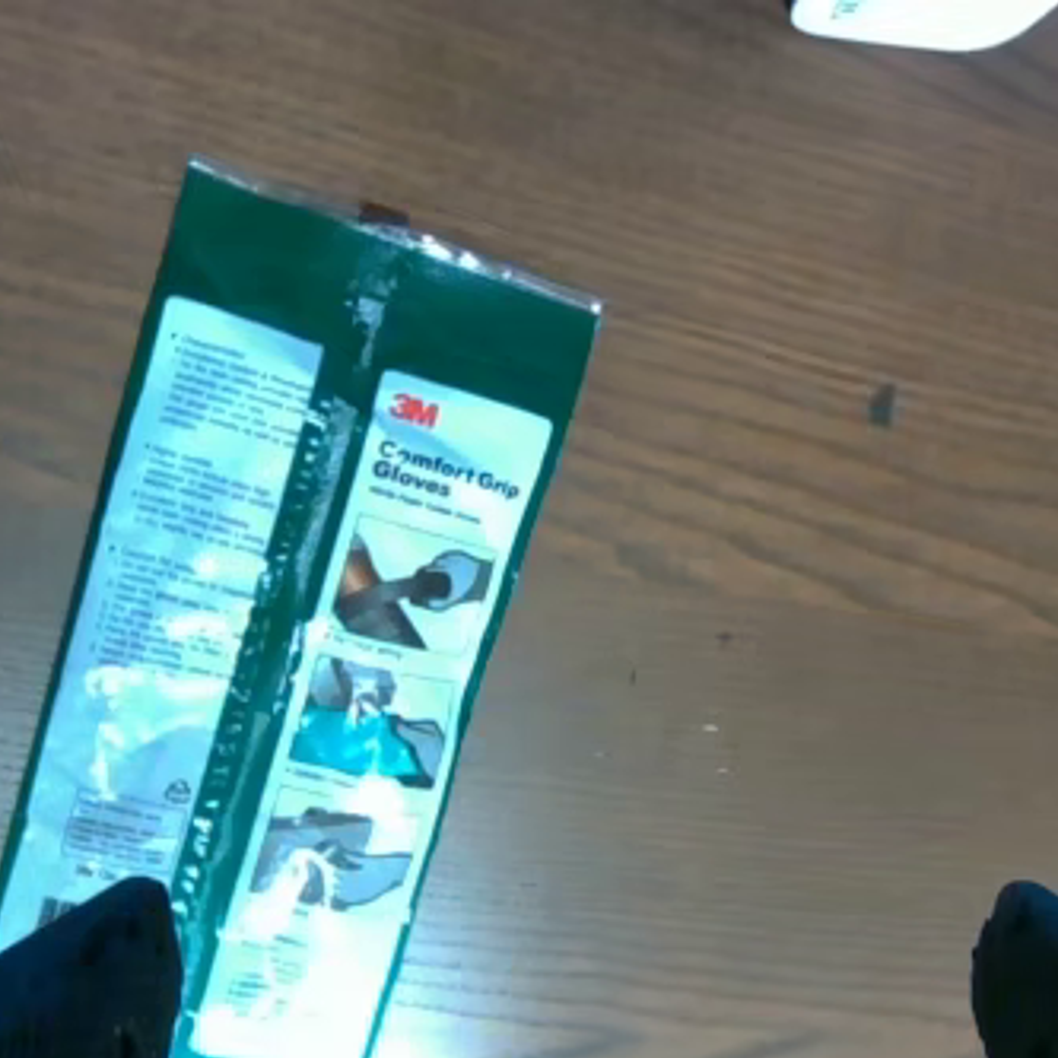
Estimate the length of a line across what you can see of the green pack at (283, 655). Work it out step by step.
True size: about 13.2 cm
Edges: (78, 592), (469, 713)
Size in pixels = sqrt((469 - 78)^2 + (713 - 592)^2) = 409 px
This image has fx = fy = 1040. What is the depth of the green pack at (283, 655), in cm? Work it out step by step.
Depth = focal length * true size / size in pixels = 1040 * 13.2 / 409 = 33.6 cm
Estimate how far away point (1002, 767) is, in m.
0.431
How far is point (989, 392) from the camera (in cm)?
40.2
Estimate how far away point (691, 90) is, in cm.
35.5
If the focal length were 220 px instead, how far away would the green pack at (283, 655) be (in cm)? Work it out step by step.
Depth = focal length * true size / size in pixels = 220 * 13.2 / 409 = 7.1 cm
